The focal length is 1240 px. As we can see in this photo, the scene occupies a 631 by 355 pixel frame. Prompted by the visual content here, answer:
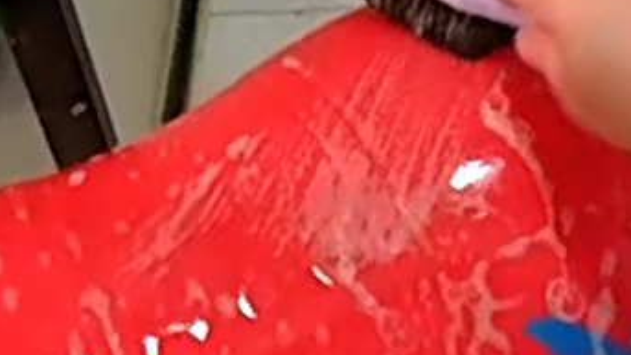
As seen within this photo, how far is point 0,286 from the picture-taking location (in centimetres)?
44.0

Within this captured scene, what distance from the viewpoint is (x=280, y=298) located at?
0.447 m

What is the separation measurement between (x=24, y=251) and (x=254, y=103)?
107 mm

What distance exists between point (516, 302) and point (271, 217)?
94 millimetres

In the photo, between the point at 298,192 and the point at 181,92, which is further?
the point at 181,92

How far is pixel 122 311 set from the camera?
0.445 m

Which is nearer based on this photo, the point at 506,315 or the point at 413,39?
the point at 506,315

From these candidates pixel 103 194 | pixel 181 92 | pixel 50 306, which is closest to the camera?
pixel 50 306

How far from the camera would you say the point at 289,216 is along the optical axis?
0.458m

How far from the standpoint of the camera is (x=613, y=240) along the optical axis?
1.497 feet

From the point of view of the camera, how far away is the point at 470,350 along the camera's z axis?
1.461 feet

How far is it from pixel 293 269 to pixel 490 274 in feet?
0.232

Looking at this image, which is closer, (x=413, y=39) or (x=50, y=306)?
(x=50, y=306)

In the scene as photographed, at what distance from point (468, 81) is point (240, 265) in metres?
0.111

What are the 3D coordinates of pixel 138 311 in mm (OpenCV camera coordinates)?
(-62, 47, 446)

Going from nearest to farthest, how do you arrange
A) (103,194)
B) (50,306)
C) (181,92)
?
(50,306)
(103,194)
(181,92)

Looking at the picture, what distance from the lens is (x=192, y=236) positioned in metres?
0.462

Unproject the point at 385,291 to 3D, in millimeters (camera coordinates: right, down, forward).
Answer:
(25, 41, 446)

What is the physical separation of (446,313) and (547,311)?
38mm

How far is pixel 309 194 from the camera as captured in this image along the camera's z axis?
0.460 m

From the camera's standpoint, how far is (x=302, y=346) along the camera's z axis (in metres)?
0.444

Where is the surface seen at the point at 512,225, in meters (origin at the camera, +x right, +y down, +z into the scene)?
(0.072, 0.017, 0.449)

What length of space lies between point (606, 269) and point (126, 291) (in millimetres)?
173
